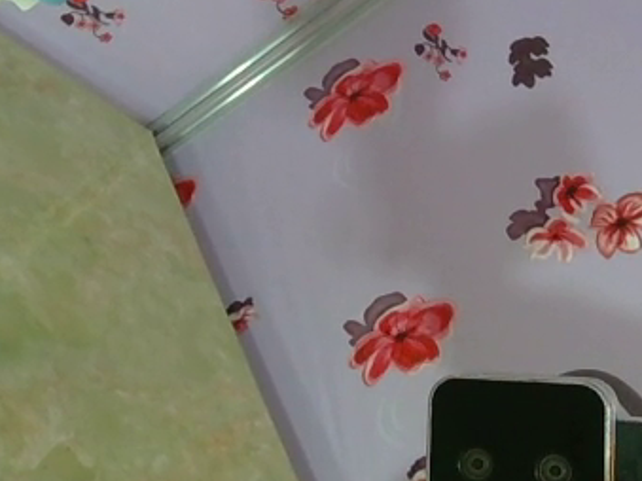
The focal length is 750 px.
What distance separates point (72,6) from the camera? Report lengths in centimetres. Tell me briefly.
The camera is 73.3cm from point (72,6).

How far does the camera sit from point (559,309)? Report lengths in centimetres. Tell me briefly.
Around 68.9cm.

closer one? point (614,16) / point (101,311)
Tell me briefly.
Point (101,311) sits closer.

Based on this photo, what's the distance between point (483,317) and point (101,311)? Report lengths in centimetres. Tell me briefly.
approx 35.7cm

